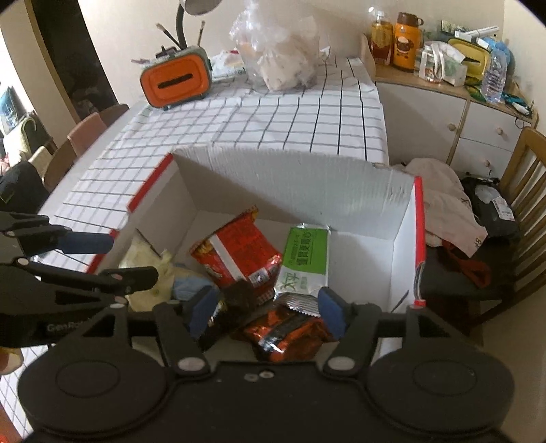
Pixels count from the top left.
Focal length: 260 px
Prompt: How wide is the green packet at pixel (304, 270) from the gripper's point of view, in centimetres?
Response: approx. 4.6 cm

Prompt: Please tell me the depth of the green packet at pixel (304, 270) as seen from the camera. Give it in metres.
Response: approx. 0.233 m

